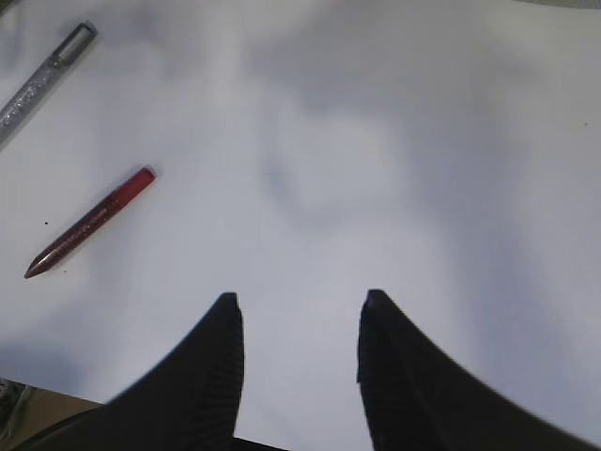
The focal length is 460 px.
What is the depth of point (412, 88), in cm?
32.3
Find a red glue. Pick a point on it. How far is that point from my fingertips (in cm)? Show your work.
Where the fingertips would meet: at (298, 304), depth ≈ 12.1 cm
Red glue: at (89, 225), depth ≈ 35.2 cm
Forward = object depth - fingertip depth = 35.2 - 12.1 = 23.1 cm
Right of the fingertips ≈ -16.1 cm
Down from the fingertips ≈ -1.3 cm
Distance = √(forward² + right² + down²) = √(23.1² + (-16.1)² + (-1.3)²) = 28.2 cm
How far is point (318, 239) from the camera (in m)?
0.342
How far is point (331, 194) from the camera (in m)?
0.338
